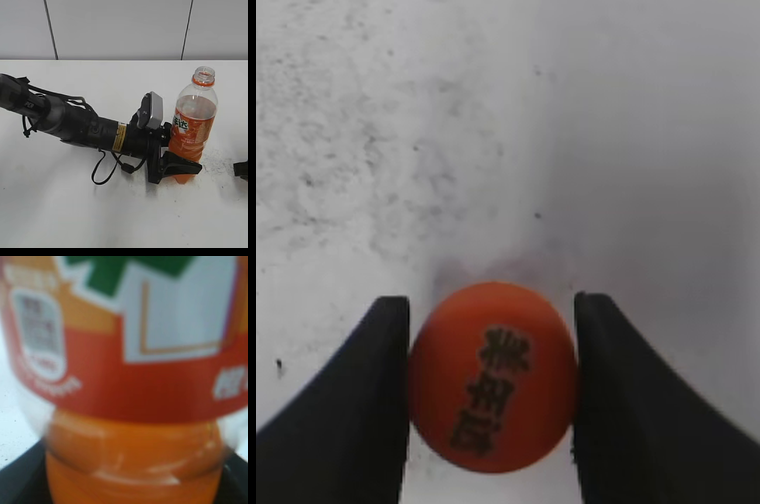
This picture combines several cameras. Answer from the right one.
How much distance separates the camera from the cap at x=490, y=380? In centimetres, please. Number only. 10.8
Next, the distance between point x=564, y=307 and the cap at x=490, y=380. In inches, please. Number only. 1.7
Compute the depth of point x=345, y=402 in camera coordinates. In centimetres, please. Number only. 8.6
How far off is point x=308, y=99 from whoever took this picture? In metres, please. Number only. 0.154
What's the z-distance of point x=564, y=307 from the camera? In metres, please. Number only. 0.149
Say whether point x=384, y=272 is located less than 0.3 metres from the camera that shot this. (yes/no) yes
